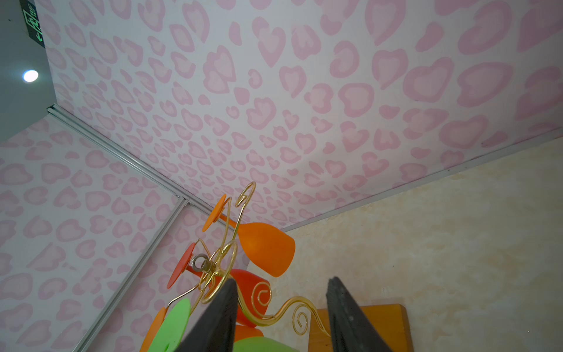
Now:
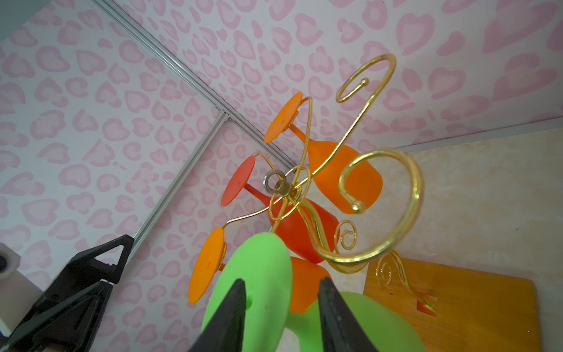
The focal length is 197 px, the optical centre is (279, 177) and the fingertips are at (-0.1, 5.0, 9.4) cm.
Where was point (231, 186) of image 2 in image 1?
[176, 271]
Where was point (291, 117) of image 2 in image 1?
[219, 211]
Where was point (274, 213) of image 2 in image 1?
[204, 287]
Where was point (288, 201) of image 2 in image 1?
[211, 275]
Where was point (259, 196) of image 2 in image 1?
[199, 274]
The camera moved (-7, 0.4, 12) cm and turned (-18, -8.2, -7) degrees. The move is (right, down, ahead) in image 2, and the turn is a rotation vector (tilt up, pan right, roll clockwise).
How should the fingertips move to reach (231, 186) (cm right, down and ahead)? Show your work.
Match in image 1: (176, 271)
Lens distortion: small
Corrected for the turn = (176, 271) rotated by (18, 8.2, 7) degrees = (211, 190)
Disparity in x = 211 - 231 = -20 px
Pixels from centre = 211 - 279 = -68 px
Depth = (focal length × move right - pixels from centre × move ahead) / disparity = (197 × (-7) - (-68) × 12) / (-20) = (-1379 - (-816)) / (-20) = -563 / (-20) = 28.1 cm
Right of the camera = (x - centre x) × depth / focal length = (231 - 279) × 28.1 / 197 = -6.8 cm
Down from the camera = (y - centre y) × depth / focal length = (186 - 177) × 28.1 / 197 = 1.3 cm
Offset = (right, down, depth) - fingertips = (-6.8, 1.3, 28.1) - (-0.1, 5.0, 9.4) = (-6.7, -3.7, 18.7) cm
Is that point where the fingertips would close? no
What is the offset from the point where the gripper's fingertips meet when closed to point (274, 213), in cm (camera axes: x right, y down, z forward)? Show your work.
Match in image 1: (204, 287)
Lens distortion: small
Corrected for the turn = (204, 287) rotated by (18, 8.2, 7) degrees = (233, 207)
Disparity in x = 233 - 274 = -41 px
Pixels from centre = 233 - 279 = -46 px
Depth = (focal length × move right - pixels from centre × move ahead) / disparity = (197 × (-7) - (-46) × 12) / (-41) = (-1379 - (-552)) / (-41) = -827 / (-41) = 20.2 cm
Right of the camera ≈ -0.5 cm
Down from the camera ≈ 3.5 cm
Offset = (right, down, depth) - fingertips = (-0.5, 3.5, 20.2) - (-0.1, 5.0, 9.4) = (-0.4, -1.5, 10.8) cm
Is that point where the fingertips would close? no
